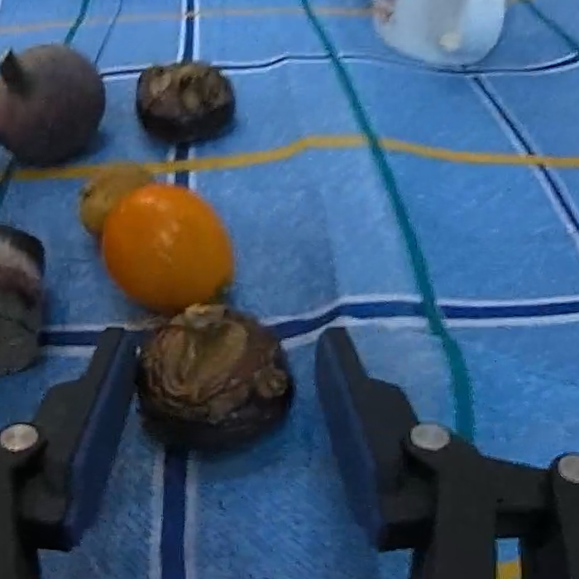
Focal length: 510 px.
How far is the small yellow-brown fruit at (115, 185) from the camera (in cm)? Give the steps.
Physical size: about 2.7 cm
Endpoints: (80, 221), (136, 165)
Size in pixels = sqrt((136 - 80)^2 + (221 - 165)^2) = 79 px
Distance from the camera = focal length * physical size / size in pixels = 510 * 2.7 / 79 = 17.4 cm
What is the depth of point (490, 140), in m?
0.20
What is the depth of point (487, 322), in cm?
13.4
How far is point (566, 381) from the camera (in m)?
0.12
